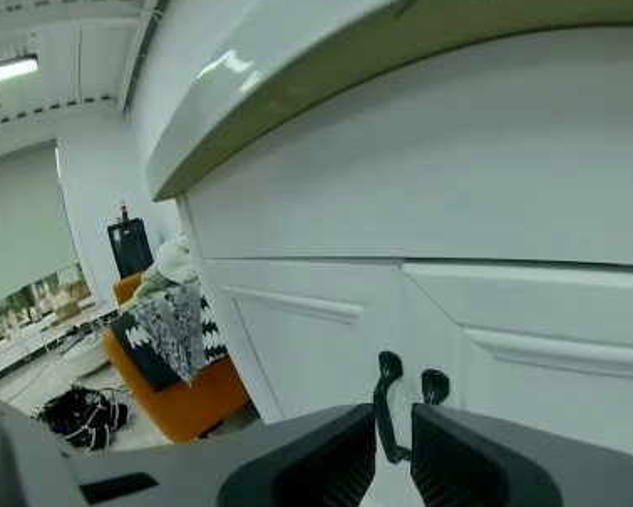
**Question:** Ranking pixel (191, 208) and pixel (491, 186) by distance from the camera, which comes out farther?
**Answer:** Pixel (191, 208).

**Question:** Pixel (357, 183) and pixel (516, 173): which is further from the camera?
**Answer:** Pixel (357, 183).

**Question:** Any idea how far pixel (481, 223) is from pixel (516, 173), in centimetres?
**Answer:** Approximately 2.5 centimeters.

